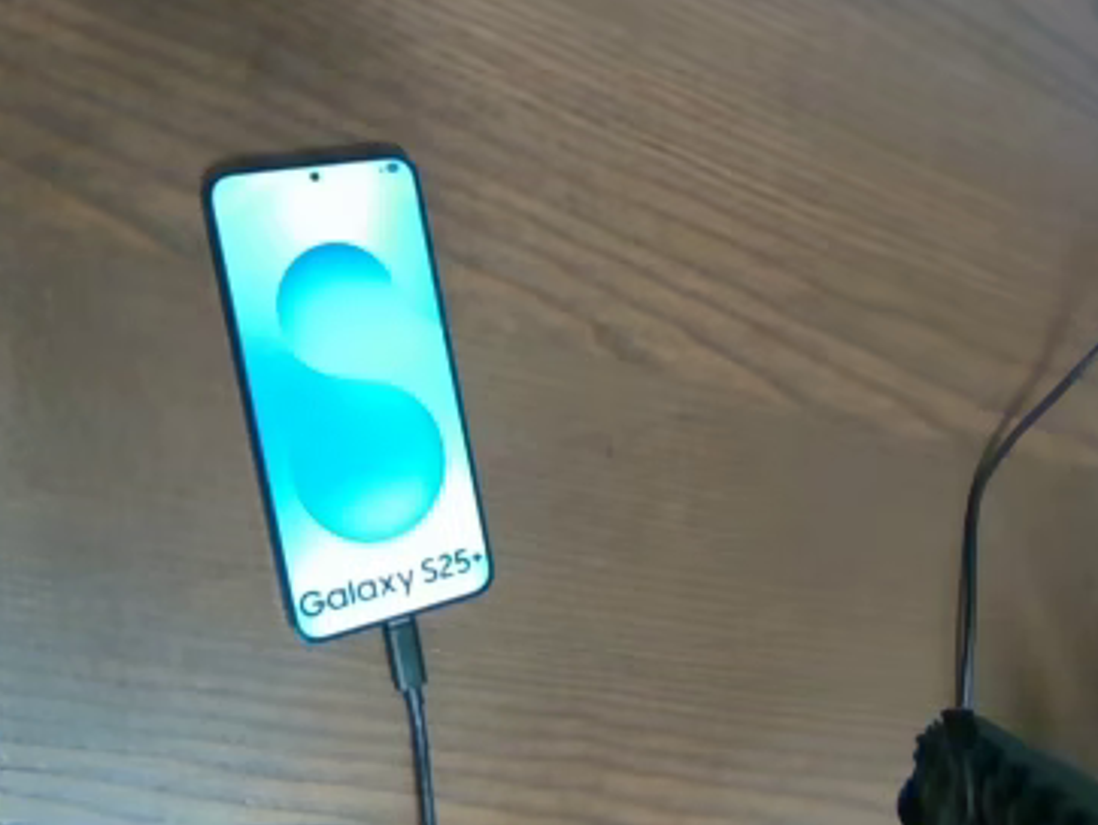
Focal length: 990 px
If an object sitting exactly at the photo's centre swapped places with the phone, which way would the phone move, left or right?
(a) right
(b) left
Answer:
a
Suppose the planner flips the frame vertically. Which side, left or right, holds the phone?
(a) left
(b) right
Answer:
a
